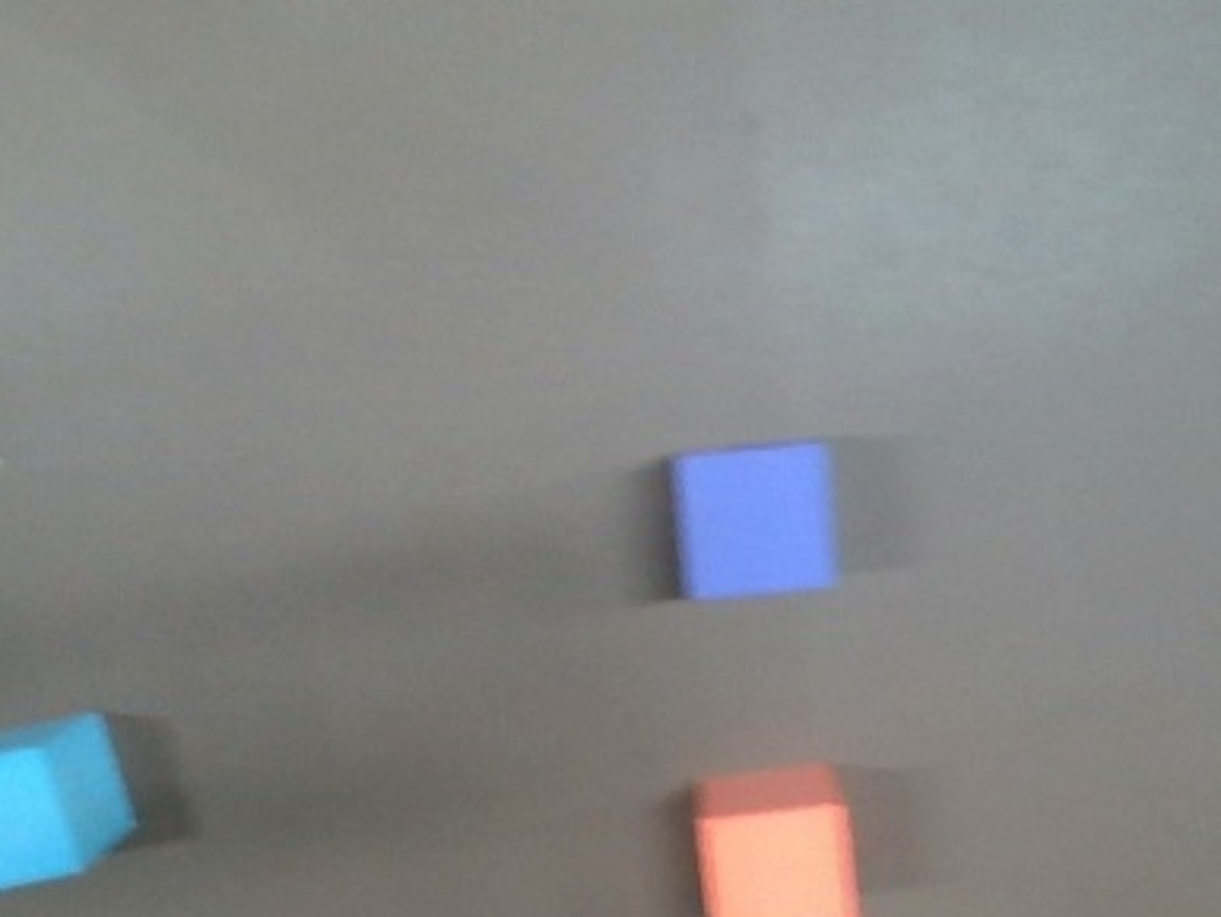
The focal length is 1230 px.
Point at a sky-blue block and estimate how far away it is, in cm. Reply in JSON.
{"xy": [30, 804], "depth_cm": 54.5}
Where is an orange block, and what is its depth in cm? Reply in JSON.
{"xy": [772, 826], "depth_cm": 54.1}
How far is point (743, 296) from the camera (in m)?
0.55
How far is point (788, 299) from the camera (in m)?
0.55
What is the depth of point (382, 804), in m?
0.61
